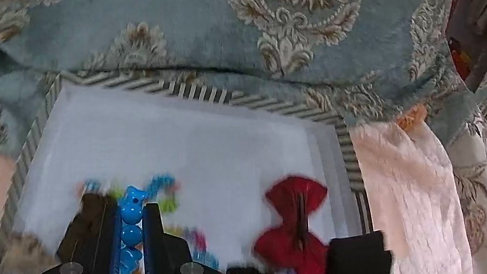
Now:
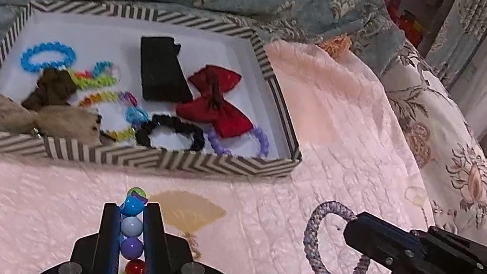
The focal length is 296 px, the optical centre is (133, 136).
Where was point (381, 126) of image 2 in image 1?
[446, 217]
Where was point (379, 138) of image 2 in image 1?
[443, 232]
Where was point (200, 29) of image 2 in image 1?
[281, 114]
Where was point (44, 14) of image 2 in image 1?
[80, 88]
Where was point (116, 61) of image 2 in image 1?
[177, 170]
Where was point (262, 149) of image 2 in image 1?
out of view
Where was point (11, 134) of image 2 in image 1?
out of view
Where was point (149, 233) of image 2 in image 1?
on the gripper
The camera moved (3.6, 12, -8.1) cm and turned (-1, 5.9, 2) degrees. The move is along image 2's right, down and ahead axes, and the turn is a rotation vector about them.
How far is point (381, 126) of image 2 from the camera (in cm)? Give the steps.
Match in image 1: (446, 217)
Lens distortion: too large to triangulate
Estimated depth ≈ 37.5 cm
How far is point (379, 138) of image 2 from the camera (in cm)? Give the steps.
Match in image 1: (443, 232)
Lens distortion: too large to triangulate
Estimated depth ≈ 35.8 cm
